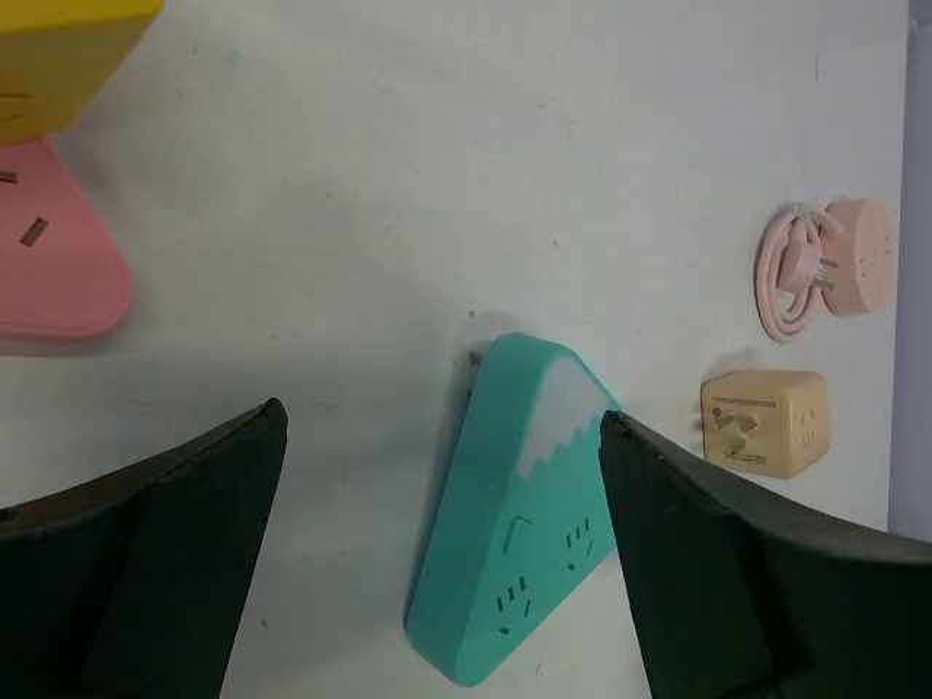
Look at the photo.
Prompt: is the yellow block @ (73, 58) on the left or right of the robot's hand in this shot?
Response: left

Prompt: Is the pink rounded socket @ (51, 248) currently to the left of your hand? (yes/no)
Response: Yes

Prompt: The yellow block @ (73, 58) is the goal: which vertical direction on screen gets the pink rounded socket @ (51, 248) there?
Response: up

